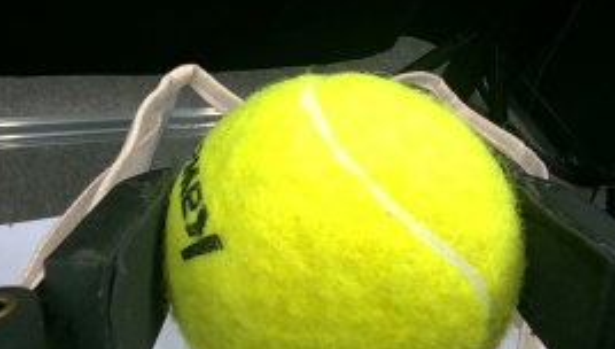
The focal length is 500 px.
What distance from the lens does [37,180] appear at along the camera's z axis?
1.147 metres

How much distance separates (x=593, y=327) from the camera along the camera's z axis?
2.87 inches

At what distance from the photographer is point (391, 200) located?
71 mm

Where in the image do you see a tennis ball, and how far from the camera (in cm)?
(343, 249), 7.0 cm

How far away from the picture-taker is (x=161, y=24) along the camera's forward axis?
3.881 ft

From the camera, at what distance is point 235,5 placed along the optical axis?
120.7 cm

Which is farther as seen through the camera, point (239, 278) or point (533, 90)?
point (533, 90)

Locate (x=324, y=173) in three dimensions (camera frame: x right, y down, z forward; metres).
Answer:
(0.002, 0.000, 0.072)

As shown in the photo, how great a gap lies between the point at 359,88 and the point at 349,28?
4.499 ft

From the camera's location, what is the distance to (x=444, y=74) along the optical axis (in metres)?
1.508

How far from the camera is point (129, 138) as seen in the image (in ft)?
0.593

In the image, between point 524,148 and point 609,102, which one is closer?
point 524,148

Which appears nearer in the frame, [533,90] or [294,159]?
[294,159]

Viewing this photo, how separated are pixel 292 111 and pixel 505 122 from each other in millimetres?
1464

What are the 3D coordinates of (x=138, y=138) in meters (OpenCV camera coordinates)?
(-0.064, -0.013, 0.187)

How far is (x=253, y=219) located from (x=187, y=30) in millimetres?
1242

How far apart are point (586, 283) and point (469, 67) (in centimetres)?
147.8

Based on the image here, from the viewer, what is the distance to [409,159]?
0.075 meters
